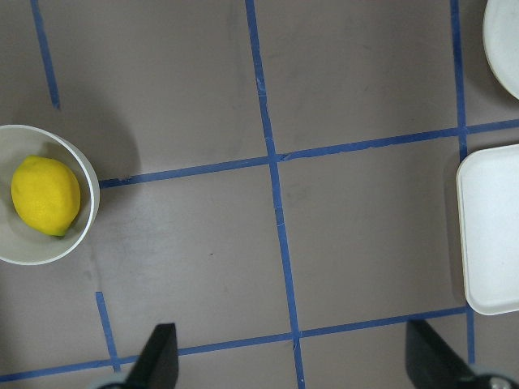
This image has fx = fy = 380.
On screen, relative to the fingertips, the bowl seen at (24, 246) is higher.
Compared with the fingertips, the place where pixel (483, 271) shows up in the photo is higher.
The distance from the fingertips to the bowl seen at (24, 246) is 391 millimetres.
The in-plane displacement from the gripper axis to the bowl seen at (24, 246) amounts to 284 millimetres left and 32 millimetres down.
